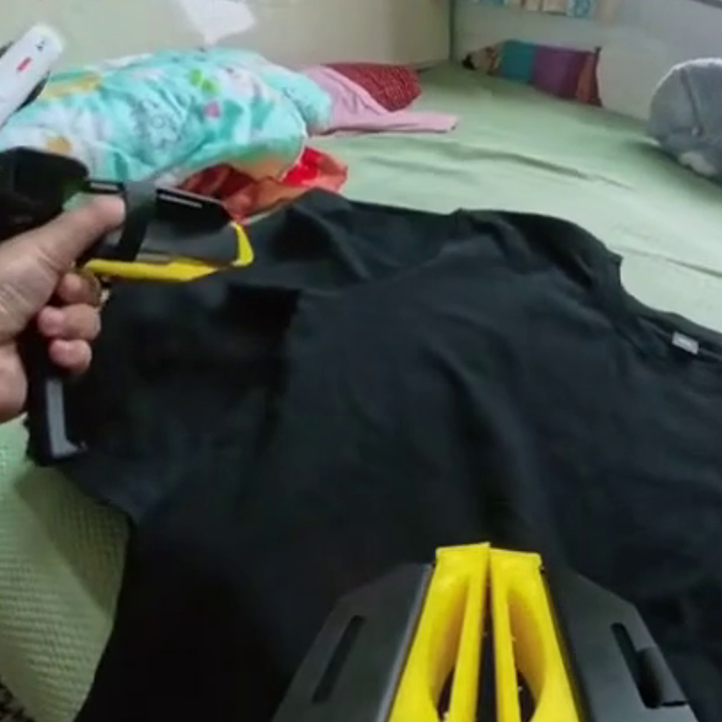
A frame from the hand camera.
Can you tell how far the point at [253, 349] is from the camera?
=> It's roughly 35.6 cm from the lens.
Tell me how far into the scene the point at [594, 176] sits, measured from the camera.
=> 81.3 cm or so.
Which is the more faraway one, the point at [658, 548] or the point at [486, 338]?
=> the point at [486, 338]
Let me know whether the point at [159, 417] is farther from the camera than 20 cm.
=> Yes
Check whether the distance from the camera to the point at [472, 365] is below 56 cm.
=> Yes
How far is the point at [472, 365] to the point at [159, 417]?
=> Best guess: 21.2 cm.
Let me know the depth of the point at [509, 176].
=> Close to 78.4 cm.
